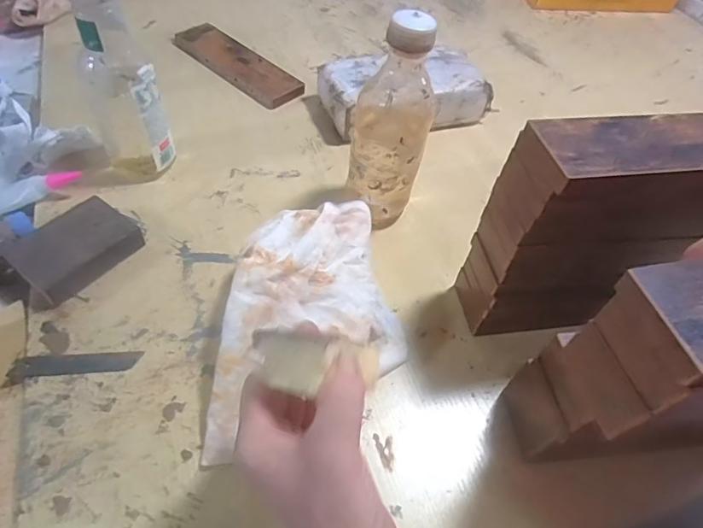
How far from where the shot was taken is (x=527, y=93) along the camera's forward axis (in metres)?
0.713

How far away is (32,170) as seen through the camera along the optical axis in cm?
52.0

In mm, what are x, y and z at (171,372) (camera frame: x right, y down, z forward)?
(-150, 91, 397)

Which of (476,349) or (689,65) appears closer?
(476,349)

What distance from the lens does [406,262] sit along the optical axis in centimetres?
49.6

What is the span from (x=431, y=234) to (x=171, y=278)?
0.898ft

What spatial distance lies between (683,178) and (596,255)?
84 millimetres

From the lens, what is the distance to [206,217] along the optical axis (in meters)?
0.507

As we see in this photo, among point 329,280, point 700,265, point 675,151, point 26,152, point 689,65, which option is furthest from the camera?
point 689,65

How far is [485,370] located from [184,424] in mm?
260

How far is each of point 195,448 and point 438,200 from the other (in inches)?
14.27

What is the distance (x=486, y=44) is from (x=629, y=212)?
0.570 m

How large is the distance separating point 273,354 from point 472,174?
427mm

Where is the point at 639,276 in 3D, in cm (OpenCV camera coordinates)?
(15.0, 0.6, 24.8)

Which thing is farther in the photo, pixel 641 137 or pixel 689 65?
pixel 689 65

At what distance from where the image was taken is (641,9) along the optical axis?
3.055 feet

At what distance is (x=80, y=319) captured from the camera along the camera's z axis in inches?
16.54

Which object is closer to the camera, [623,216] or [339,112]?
[623,216]

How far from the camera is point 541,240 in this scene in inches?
13.87

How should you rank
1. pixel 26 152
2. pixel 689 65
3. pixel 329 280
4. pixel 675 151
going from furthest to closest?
1. pixel 689 65
2. pixel 26 152
3. pixel 329 280
4. pixel 675 151

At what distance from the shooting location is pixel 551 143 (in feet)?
1.021

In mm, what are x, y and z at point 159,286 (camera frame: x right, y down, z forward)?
(-180, 21, 447)

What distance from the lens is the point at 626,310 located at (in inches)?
10.18
